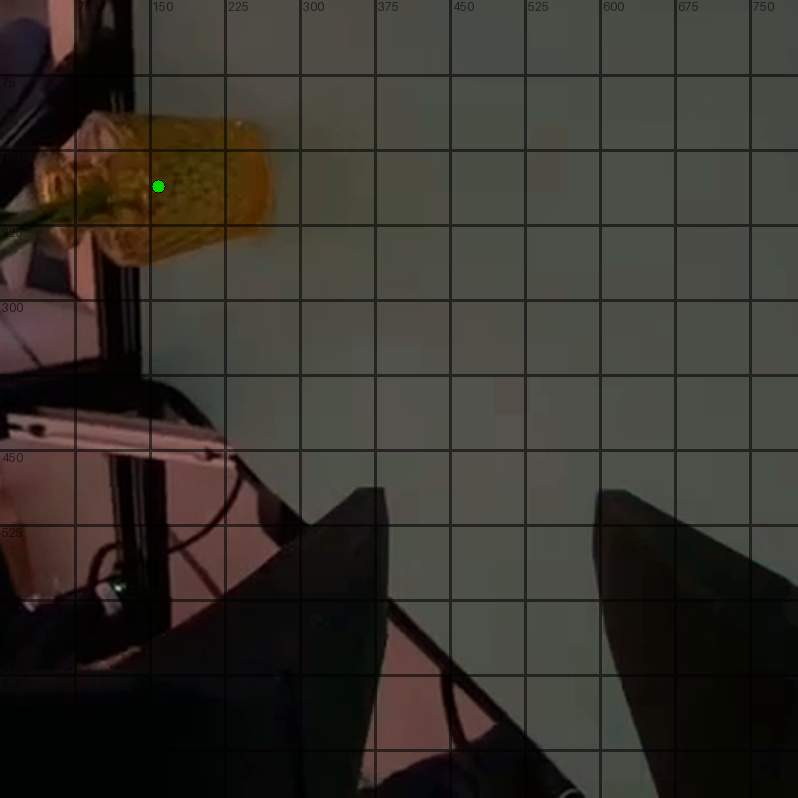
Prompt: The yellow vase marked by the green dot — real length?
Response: The actual length of the yellow vase marked by the green dot is close to 0.107 meters.

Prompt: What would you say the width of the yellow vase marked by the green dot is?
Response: The width of the yellow vase marked by the green dot is 0.069 meters.

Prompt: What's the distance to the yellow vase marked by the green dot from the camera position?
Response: The depth at the yellow vase marked by the green dot is 0.334 meters.

